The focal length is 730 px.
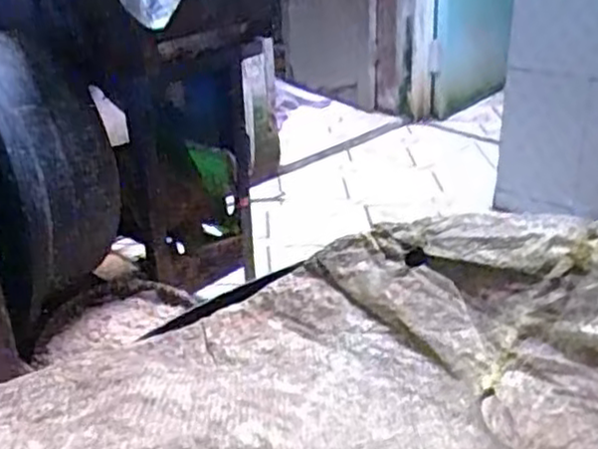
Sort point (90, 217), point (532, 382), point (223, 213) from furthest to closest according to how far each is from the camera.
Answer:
point (223, 213), point (90, 217), point (532, 382)

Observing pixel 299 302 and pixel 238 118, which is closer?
pixel 299 302

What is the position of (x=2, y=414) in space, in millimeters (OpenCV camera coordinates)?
(-130, 84, 308)

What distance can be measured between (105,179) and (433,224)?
45.68 inches

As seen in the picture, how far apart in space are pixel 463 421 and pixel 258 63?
1968 mm

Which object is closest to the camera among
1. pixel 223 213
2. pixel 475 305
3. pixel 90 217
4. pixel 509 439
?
pixel 509 439

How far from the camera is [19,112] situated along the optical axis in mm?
1217

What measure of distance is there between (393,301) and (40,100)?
947 millimetres

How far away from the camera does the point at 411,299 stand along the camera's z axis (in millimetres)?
463

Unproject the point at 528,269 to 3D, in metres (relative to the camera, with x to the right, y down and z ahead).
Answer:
(0.140, 0.028, 0.464)

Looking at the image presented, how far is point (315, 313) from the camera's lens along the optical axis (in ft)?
1.520

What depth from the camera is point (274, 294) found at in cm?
47.3

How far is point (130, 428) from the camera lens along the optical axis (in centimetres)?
26.8

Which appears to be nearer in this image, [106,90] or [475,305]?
[475,305]

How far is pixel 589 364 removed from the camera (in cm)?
42.2

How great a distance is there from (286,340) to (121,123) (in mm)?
1349

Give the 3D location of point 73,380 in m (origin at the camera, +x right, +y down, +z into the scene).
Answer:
(-0.105, 0.073, 0.331)

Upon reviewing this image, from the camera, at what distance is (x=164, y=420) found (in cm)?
28.2

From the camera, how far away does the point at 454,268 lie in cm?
47.9

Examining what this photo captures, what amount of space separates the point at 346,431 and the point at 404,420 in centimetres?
4.4

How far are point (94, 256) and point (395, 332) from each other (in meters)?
1.316

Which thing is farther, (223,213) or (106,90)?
(223,213)

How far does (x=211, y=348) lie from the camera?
1.360 feet
